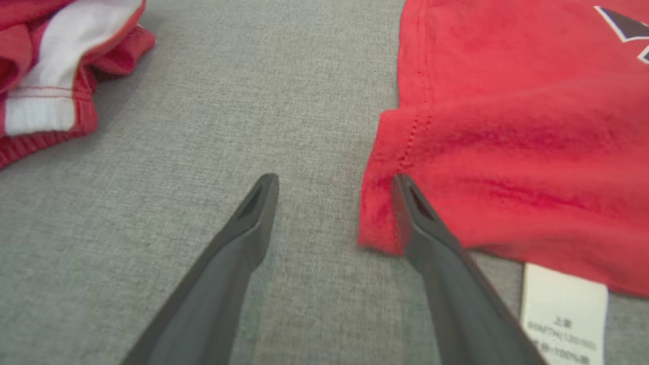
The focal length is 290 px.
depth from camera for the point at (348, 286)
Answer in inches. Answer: 3.9 in.
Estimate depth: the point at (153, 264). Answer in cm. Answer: 10.5 cm.
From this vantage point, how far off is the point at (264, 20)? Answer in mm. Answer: 195 mm.
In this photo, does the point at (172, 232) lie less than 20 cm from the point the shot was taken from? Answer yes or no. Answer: Yes.
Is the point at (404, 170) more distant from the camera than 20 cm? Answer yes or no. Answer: No.
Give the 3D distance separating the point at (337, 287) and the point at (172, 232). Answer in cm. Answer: 6.6 cm.
